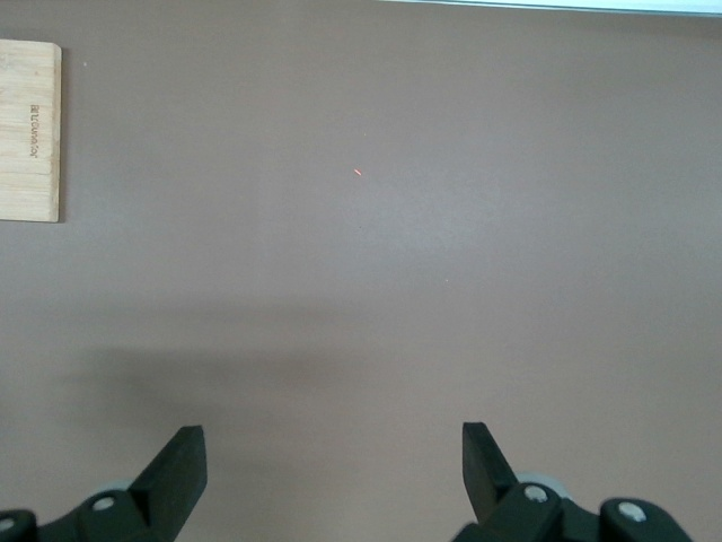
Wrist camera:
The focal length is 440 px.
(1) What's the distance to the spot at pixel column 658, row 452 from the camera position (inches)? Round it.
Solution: 25 inches
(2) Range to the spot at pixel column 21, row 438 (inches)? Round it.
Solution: 24 inches
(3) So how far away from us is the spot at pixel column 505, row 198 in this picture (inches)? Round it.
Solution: 24 inches
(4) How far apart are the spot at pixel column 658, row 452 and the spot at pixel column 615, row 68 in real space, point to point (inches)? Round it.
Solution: 22 inches
